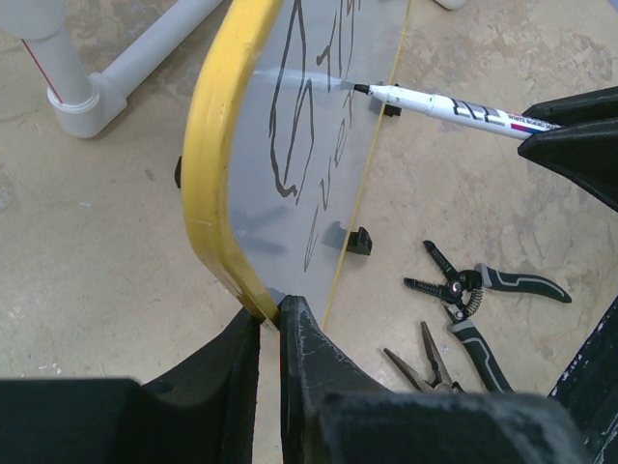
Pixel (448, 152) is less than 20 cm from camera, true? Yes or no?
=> no
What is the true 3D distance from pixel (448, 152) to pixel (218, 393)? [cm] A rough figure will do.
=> 40 cm
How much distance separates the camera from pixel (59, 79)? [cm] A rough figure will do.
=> 26 cm
